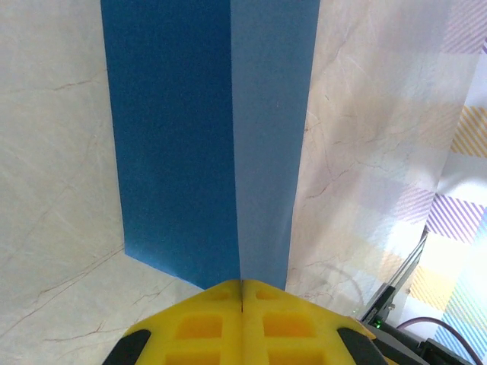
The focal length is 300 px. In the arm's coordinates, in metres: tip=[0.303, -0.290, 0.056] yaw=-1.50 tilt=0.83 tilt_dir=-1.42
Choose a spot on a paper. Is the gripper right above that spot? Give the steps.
Paper: at (175, 137)
Going straight down, the gripper lands at: (171, 250)
Error right in the picture ≈ -0.009 m
Error up in the picture ≈ 0.051 m
Picture right, in the arm's axes = (cos(yaw), sin(yaw)) = (cos(-1.50), sin(-1.50)) = (0.071, -0.997)
Picture up, in the arm's axes = (-sin(yaw), cos(yaw)) = (0.997, 0.071)
Move = error right × picture right + error up × picture up = -0.009 × (0.071, -0.997) + 0.051 × (0.997, 0.071) = (0.050, 0.013) m
Target = tip + move = (0.303, -0.290) + (0.050, 0.013) = (0.353, -0.277) m
Distance to move = √(0.050² + 0.013²) = 0.052 m
Lined up (within 0.02 m)? 0.052 ≥ 0.02, so no
